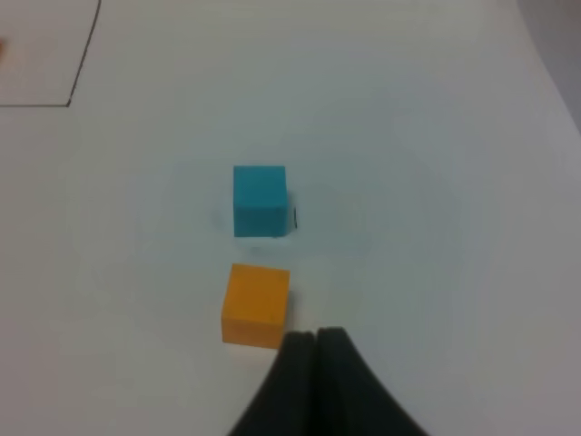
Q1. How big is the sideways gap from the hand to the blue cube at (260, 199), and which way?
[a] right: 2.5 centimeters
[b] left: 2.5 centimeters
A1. b

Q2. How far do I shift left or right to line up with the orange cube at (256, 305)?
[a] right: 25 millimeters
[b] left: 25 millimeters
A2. b

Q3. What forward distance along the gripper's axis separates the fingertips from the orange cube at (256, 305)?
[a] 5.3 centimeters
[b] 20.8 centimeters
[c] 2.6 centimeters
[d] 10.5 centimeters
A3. b

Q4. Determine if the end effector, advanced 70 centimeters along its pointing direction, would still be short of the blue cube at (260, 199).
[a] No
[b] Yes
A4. a

